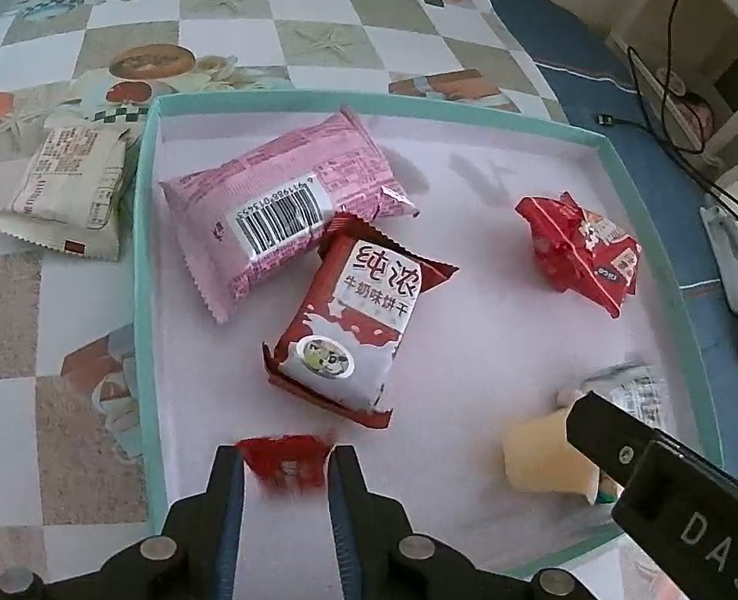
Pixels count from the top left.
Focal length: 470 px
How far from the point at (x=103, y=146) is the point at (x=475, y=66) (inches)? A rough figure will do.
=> 11 inches
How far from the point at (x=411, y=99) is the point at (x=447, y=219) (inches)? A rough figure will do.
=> 3 inches
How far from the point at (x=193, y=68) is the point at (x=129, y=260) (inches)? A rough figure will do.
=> 5 inches
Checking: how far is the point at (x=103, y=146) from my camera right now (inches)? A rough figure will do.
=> 7 inches
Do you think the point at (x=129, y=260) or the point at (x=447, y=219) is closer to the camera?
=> the point at (x=129, y=260)
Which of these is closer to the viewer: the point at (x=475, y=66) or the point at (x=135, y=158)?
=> the point at (x=135, y=158)
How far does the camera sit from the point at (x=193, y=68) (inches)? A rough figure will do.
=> 10 inches
